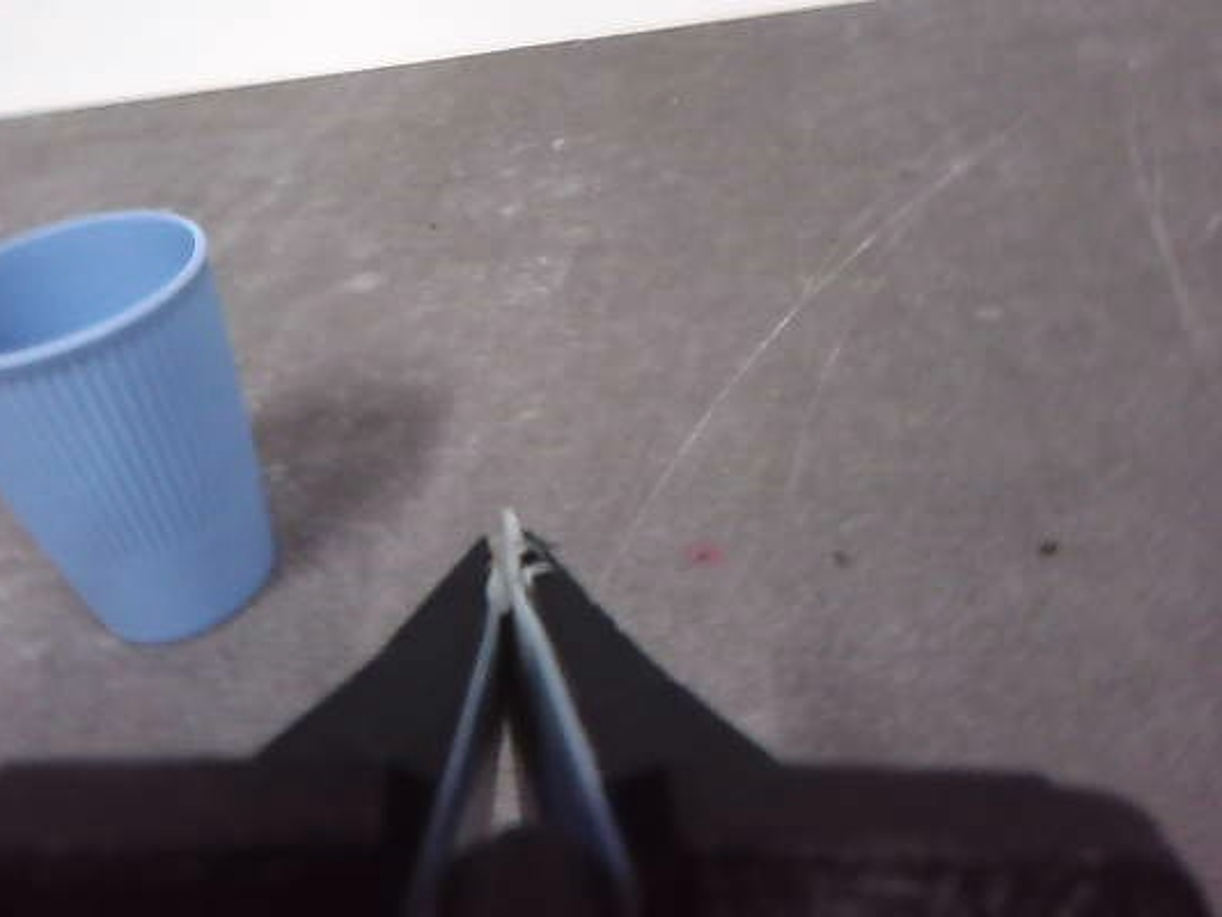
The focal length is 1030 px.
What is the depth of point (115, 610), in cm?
29.8
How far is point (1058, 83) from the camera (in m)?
0.508
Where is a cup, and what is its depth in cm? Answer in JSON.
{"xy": [99, 418], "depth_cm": 25.4}
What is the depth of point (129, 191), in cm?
62.3
